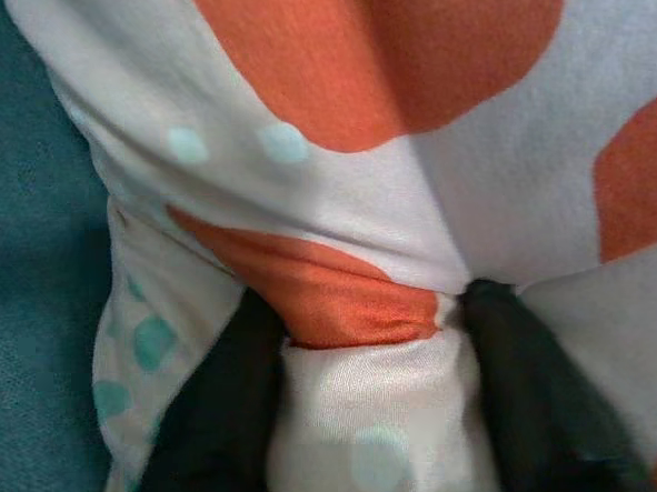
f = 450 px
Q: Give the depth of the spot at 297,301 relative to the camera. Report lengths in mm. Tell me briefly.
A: Roughly 76 mm from the viewpoint.
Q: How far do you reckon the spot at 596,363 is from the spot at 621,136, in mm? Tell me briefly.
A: Somewhere around 39 mm.
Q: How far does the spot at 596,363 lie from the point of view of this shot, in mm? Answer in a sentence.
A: The spot at 596,363 sits about 76 mm away.
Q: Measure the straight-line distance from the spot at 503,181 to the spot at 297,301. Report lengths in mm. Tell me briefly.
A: 38 mm or so.
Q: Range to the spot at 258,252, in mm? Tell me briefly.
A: Close to 76 mm.
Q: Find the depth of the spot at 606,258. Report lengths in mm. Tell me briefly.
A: Depth: 75 mm.
